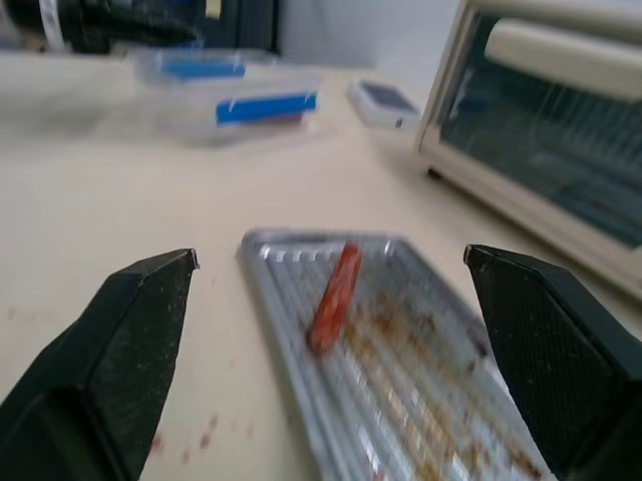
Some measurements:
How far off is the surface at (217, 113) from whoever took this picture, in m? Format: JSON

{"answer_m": 0.395}

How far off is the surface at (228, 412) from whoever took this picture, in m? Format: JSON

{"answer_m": 0.181}

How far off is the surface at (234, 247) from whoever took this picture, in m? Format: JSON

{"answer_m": 0.288}

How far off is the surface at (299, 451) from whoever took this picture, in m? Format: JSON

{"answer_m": 0.171}

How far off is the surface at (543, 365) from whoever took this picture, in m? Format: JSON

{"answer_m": 0.070}

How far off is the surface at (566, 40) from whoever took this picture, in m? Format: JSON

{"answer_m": 0.302}

